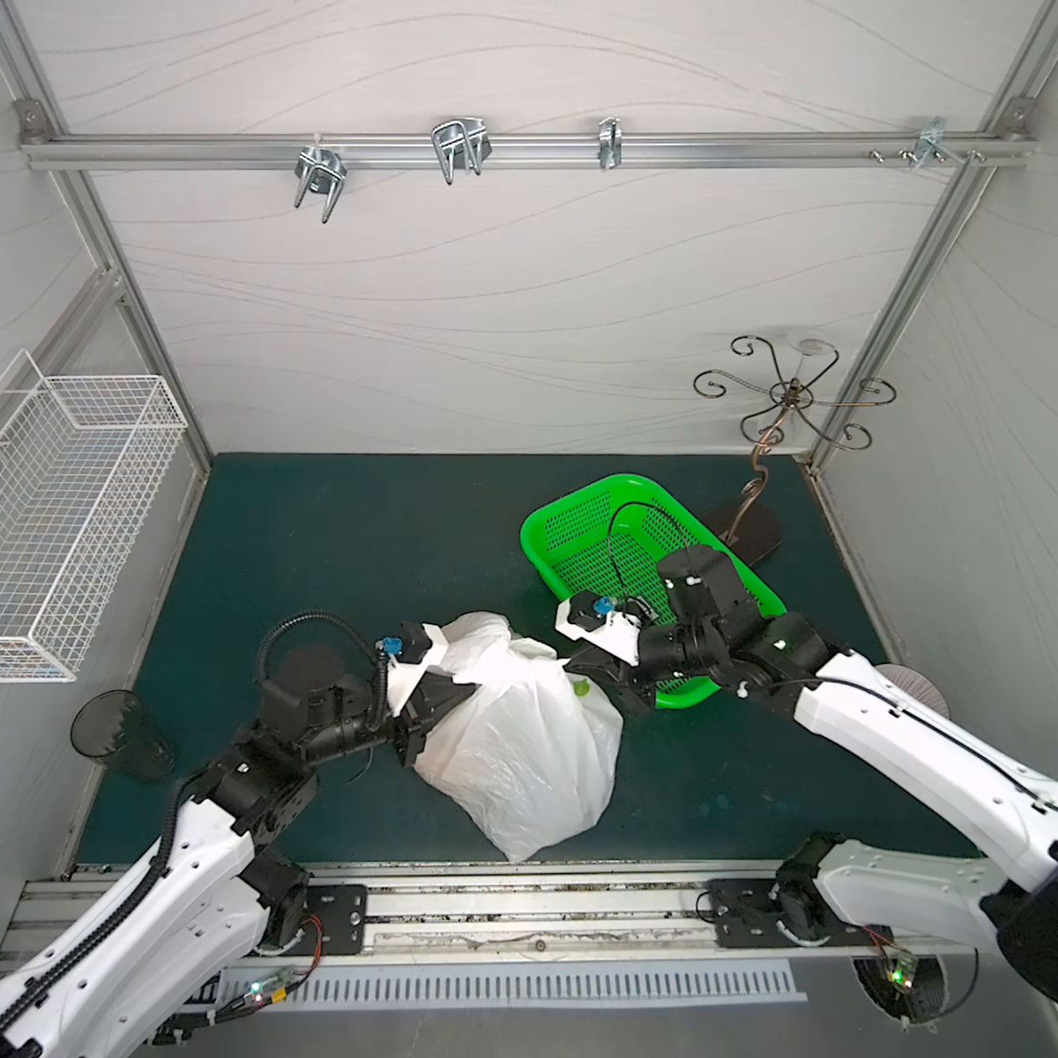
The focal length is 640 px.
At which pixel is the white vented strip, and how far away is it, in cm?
(786, 983), 71.5 cm
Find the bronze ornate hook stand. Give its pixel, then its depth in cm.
(747, 527), 107.2 cm
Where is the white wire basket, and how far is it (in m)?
(1, 563), 0.692 m
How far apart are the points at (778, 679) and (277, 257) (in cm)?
86.3
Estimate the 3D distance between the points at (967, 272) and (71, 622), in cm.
118.7
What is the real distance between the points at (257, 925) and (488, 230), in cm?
89.4
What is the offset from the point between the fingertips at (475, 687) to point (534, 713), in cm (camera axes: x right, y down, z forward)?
6.4, 2.3, -2.2
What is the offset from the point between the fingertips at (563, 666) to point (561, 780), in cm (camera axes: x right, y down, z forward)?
-0.5, 12.5, -1.8
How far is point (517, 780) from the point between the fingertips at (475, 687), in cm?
12.9
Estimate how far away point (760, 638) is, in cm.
57.1
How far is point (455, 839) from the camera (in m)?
0.81
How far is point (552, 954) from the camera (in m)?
0.73
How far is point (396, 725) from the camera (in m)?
0.65
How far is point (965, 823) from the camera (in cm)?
45.7
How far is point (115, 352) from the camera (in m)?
0.98
